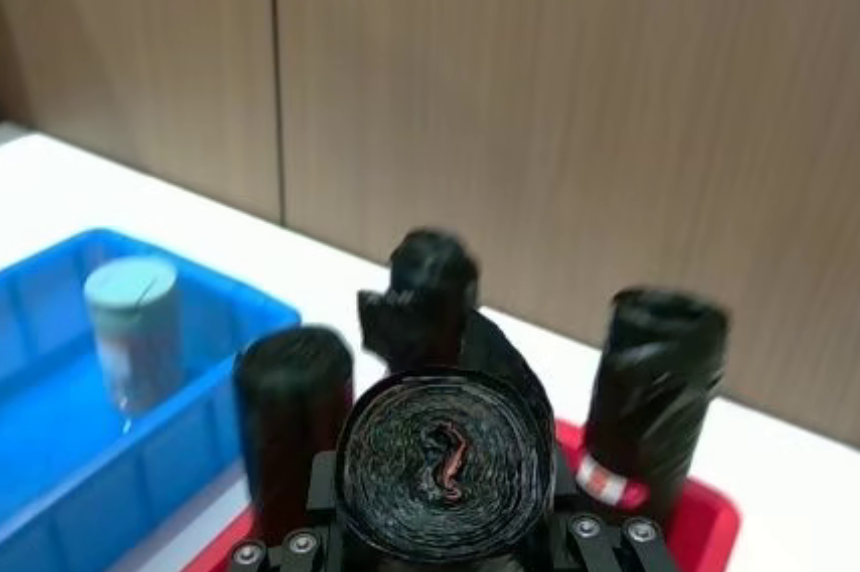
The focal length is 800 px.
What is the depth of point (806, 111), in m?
0.418
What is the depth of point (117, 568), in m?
0.376
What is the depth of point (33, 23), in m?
0.735
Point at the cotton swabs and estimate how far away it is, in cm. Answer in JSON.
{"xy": [133, 331], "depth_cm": 43.1}
